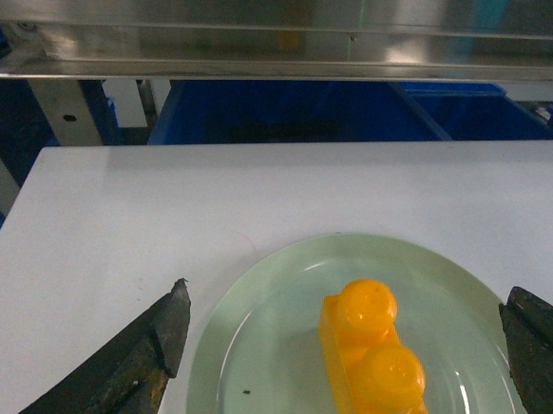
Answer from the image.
**Question:** Does the TCP fall short of the pale green plate at pixel (274, 337) after 160 millimetres along its heading? Write 1 for yes and 0 for no.
**Answer:** 0

**Question:** From where this photo was taken, how far away is the yellow two-stud block at pixel (372, 356)? A rough figure will do. Write numbers in words.
**Answer:** one hundred fifty-six millimetres

**Question:** Say whether the arm needs to shift left or right to align with the pale green plate at pixel (274, 337).
**Answer:** left

**Question:** What's the image-vertical offset of the pale green plate at pixel (274, 337) from the gripper's line in the wrist camera? A rough figure will do. Write numbers in words.
**Answer:** ninety-one millimetres down

**Question:** L/R offset to the yellow two-stud block at pixel (372, 356) from the tips? A rough figure will do. Write numbers in words.
**Answer:** fifteen millimetres to the right

